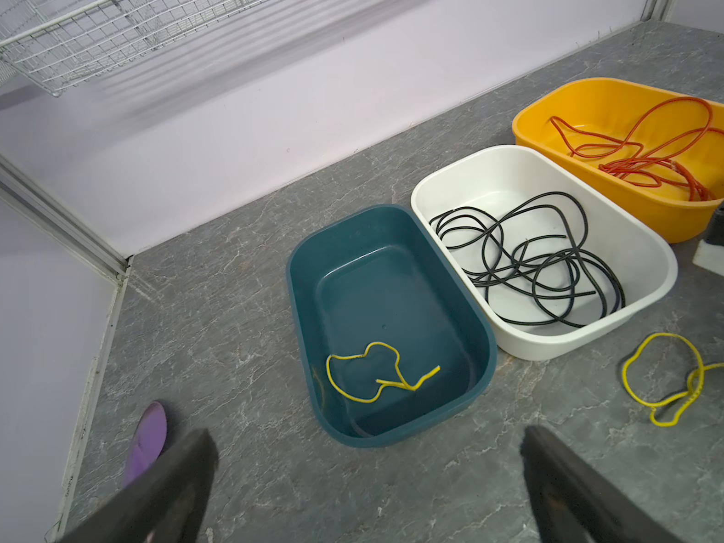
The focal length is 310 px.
<question>How much farther forward along the gripper's pointing direction is the teal bin at (376, 285) than the fingertips in cm? Tell me briefly.</question>
<answer>Approx. 28.6 centimeters.</answer>
<question>Give the distance from the end effector fingertips to the white bin at (492, 180). Measure in cm. Tell me briefly.</question>
<answer>Roughly 41.0 centimeters.</answer>
<question>side-to-side offset of the teal bin at (376, 285) from fingertips
Measure in cm. Tell me briefly.</question>
<answer>2.2 centimeters right, more or less.</answer>
